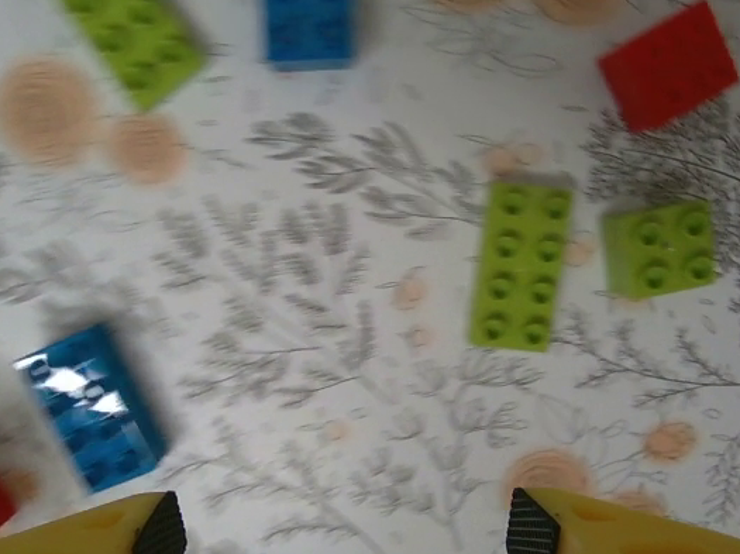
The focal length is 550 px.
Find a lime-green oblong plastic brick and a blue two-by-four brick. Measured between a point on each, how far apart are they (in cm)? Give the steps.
Lime-green oblong plastic brick: at (527, 216), depth ≈ 20.7 cm
Blue two-by-four brick: at (309, 0), depth ≈ 18.7 cm
Difference across the image ≈ 10.8 cm
Depth difference = 20.7 - 18.7 = 2.0 cm
Straight-line distance = √(difference across the image² + depth difference²) = √(10.8² + 2.0²) = 11.0 cm
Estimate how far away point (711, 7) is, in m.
0.200
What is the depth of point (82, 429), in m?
0.220
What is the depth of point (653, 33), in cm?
18.4
